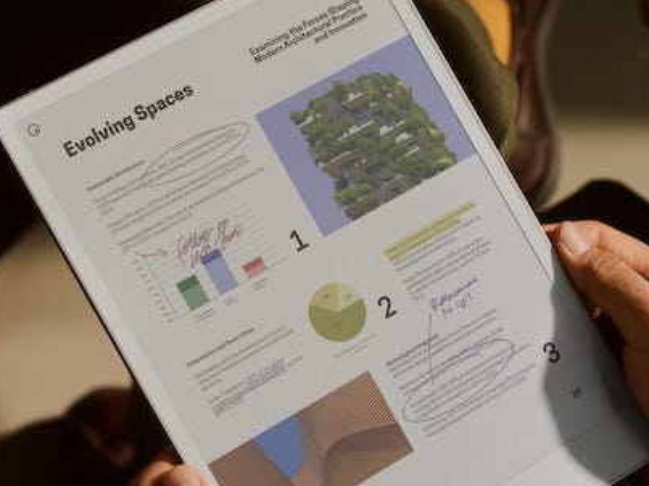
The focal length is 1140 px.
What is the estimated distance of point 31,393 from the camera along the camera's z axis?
47.7 inches

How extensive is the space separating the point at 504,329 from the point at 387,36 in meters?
0.19

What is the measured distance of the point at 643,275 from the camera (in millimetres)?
720

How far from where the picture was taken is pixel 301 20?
0.67 m

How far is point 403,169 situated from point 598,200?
10.4 inches

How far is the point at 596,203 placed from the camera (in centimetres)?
88

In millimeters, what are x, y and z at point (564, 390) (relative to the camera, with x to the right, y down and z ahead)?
(142, 88, 678)

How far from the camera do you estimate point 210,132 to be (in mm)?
649

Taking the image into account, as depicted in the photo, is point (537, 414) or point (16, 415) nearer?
point (537, 414)

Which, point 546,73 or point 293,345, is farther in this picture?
point 546,73

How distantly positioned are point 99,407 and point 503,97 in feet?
1.80

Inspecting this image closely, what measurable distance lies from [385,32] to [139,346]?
0.77ft

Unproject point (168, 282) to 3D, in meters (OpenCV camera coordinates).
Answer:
(-0.09, 0.02, 0.63)

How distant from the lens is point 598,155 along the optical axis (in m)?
1.34

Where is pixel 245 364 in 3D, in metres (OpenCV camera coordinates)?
(-0.04, 0.07, 0.64)

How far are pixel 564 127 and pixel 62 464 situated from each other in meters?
0.69

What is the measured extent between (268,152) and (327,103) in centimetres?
5

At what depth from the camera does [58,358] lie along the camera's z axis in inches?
48.3

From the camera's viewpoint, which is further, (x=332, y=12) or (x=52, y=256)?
(x=52, y=256)

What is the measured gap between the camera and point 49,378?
48.0 inches

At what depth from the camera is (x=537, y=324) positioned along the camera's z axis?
2.23 ft
